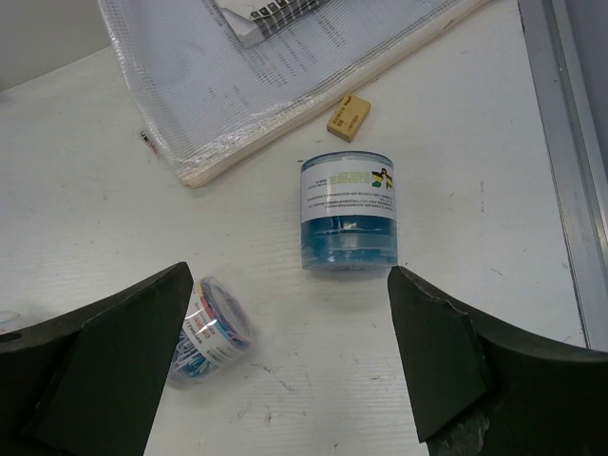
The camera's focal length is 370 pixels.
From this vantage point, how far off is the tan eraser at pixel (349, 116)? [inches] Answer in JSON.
{"answer_in": 11.4}
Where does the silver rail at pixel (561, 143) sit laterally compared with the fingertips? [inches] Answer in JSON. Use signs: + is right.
{"right_in": 8.1}
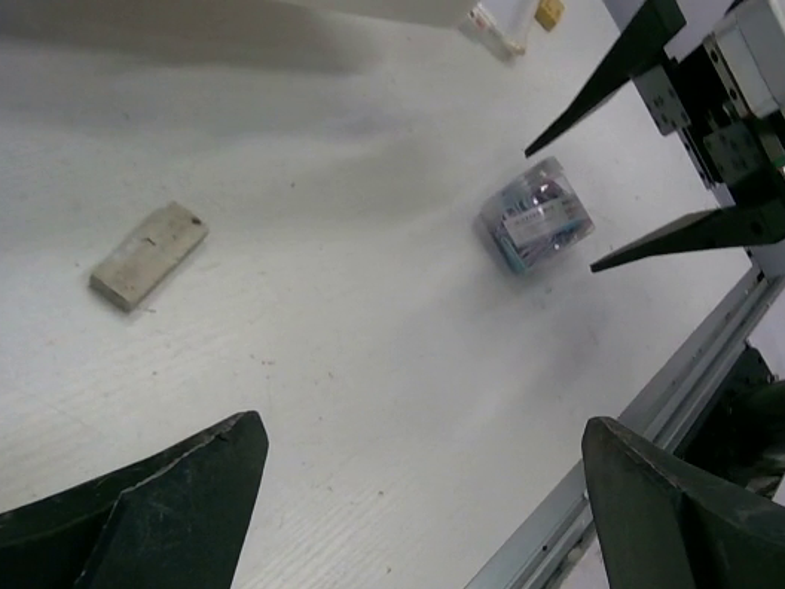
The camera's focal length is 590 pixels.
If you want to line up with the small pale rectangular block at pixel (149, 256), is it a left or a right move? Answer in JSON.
{"answer": "left"}
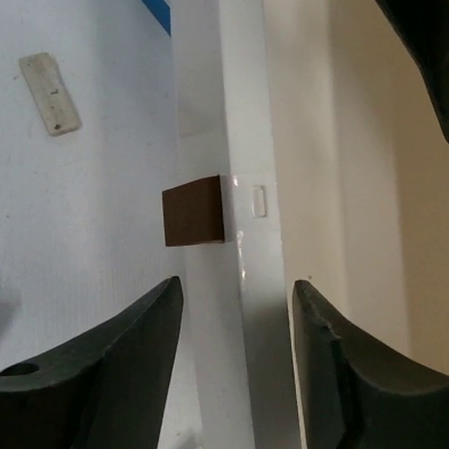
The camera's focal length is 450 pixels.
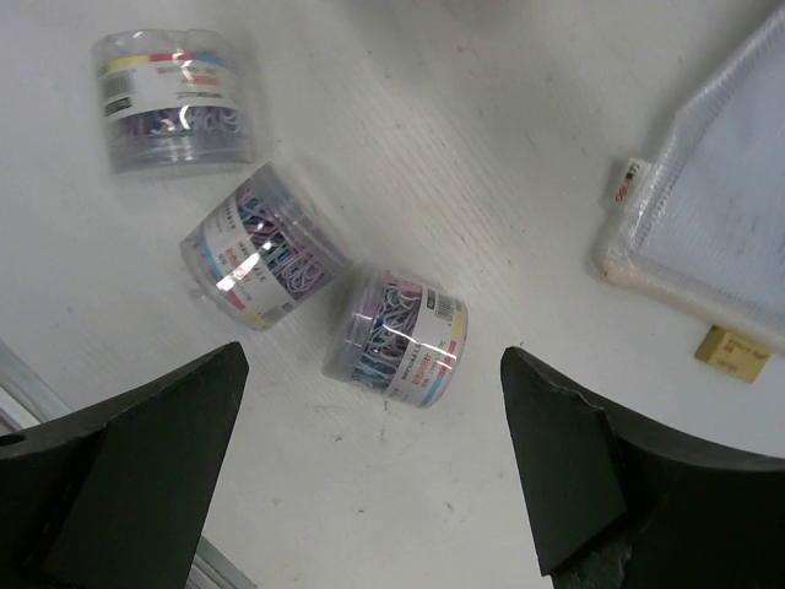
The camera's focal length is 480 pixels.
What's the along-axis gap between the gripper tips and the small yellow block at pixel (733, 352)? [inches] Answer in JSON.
{"answer_in": 2.7}
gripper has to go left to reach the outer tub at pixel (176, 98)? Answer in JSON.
{"answer": true}
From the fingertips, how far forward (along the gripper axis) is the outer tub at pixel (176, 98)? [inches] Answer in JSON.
{"answer_in": 3.7}
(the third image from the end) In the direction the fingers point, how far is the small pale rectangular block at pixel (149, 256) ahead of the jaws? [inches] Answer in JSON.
{"answer_in": 4.5}
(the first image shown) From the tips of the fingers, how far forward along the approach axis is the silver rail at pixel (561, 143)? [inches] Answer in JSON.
{"answer_in": 6.1}
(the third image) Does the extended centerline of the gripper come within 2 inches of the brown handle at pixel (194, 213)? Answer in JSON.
{"answer": true}
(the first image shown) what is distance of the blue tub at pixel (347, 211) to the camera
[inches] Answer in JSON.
{"answer_in": 8.9}
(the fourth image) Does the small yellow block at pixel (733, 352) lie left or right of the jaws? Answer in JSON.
{"answer": "right"}
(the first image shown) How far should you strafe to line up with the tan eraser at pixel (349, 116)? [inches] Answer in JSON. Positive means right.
{"right_in": 1.6}
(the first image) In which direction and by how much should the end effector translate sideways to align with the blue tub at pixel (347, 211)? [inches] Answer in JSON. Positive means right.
{"right_in": 1.3}
